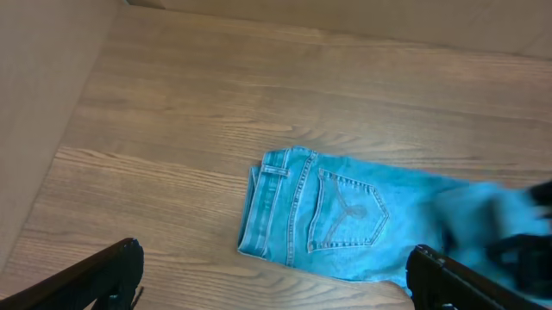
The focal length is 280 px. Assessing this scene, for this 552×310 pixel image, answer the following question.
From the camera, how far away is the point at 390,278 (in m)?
0.473

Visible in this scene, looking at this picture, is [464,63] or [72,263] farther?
[464,63]

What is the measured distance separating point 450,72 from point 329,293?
524mm

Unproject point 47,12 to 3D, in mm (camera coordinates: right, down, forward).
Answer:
(-412, -257, 498)

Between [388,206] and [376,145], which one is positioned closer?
[388,206]

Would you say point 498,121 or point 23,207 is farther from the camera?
point 498,121

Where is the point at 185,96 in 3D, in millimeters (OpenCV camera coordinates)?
(-197, -126, 602)

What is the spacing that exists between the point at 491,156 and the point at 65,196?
0.840 m

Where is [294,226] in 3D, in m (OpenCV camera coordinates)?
(0.031, 0.128, 0.501)

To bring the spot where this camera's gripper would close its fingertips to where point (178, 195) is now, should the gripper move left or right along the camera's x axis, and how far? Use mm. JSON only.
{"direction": "left", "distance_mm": 188}

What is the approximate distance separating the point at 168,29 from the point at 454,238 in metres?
0.729

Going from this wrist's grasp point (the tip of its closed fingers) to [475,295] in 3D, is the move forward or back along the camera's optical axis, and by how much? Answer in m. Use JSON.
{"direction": "back", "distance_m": 0.031}

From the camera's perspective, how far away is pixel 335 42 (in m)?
0.637

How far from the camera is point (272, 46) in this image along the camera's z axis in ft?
2.090

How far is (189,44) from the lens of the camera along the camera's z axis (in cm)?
64.4

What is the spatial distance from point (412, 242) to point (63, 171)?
26.80 inches

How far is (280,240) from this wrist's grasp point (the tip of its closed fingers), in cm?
41.9

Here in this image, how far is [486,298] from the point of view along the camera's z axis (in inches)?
2.41

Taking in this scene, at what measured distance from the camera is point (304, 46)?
63.5cm

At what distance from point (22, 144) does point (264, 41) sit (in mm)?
510

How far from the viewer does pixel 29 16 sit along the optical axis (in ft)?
1.533

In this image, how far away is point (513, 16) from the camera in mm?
528

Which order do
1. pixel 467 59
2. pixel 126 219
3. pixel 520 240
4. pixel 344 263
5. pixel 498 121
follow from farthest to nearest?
1. pixel 467 59
2. pixel 498 121
3. pixel 126 219
4. pixel 344 263
5. pixel 520 240

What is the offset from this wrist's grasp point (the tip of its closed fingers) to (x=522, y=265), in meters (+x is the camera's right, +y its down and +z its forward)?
(0.277, 0.090, 0.217)

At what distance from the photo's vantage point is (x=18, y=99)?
473 mm

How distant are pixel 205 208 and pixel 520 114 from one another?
0.666 m

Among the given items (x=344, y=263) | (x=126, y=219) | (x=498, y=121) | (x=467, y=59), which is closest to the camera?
(x=344, y=263)
